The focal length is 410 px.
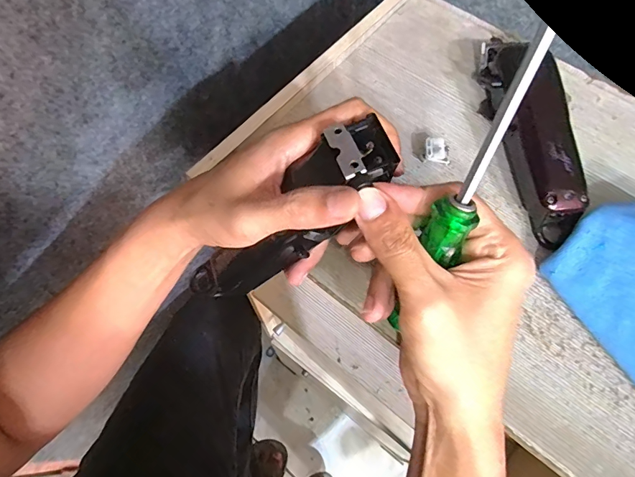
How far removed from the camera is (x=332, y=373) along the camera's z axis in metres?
0.794

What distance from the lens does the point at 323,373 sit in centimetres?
79.6

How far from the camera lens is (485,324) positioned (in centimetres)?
20.7

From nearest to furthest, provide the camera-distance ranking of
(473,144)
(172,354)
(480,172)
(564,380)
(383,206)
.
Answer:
(480,172), (383,206), (564,380), (473,144), (172,354)

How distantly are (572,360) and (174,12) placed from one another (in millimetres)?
435

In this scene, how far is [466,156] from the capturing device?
0.338m

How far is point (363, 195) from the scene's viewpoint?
0.701 ft

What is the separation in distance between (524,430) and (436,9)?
0.381 metres

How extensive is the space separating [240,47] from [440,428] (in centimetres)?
45.0

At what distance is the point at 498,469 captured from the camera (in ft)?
0.710

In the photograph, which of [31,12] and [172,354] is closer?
[31,12]

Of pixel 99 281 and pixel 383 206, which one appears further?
pixel 99 281

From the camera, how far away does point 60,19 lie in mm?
309

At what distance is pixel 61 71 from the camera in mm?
332

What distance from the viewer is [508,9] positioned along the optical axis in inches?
16.04

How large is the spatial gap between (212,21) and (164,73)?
7.8cm

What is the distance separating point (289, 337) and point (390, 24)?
0.598m

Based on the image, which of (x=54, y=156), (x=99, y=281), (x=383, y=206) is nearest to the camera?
(x=383, y=206)

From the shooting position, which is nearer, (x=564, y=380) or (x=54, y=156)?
(x=564, y=380)

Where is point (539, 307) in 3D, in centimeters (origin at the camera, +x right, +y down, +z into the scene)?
(15.4, 4.8, 28.7)

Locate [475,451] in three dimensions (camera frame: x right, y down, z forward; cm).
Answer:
(8.2, 11.0, 21.3)

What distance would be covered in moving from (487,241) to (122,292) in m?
0.249

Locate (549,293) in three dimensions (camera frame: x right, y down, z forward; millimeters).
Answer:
(162, 38, 289)
